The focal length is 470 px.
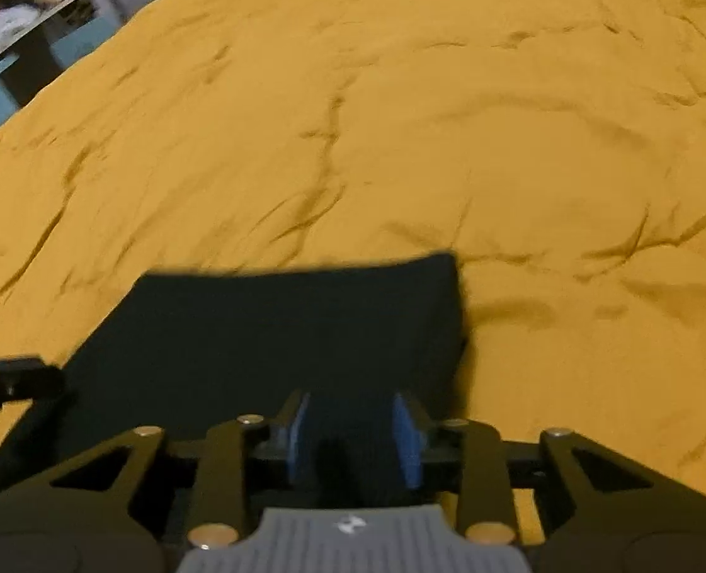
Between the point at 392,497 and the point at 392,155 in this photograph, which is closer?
the point at 392,497

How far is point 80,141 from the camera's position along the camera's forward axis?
54.3 centimetres

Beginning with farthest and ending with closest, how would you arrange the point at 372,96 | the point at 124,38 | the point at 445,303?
1. the point at 124,38
2. the point at 372,96
3. the point at 445,303

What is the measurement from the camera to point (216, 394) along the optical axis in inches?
7.71

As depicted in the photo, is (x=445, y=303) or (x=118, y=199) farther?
(x=118, y=199)

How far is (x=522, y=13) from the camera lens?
0.465 m

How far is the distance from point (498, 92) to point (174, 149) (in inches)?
12.32

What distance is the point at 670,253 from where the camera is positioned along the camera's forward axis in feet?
0.698

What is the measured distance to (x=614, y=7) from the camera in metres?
0.439

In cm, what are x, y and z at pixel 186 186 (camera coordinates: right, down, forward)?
(-14.4, -8.6, 38.6)

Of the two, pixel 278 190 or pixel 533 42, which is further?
pixel 533 42

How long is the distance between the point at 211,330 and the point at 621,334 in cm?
19.4

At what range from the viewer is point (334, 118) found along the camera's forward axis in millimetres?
393

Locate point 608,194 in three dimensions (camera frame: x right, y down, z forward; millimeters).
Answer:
(152, -55, 250)

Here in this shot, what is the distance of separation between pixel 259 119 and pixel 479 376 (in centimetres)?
33.9

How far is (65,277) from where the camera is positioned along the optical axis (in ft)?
1.154

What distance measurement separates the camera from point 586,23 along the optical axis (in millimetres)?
415

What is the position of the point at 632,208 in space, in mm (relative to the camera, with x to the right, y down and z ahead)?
(162, -45, 239)

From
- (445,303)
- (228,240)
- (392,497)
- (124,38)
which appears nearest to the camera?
(392,497)

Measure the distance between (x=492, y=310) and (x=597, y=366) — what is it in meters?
0.059

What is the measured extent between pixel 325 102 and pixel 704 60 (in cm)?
38.3

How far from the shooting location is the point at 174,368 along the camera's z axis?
0.212 m

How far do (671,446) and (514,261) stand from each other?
0.128 meters
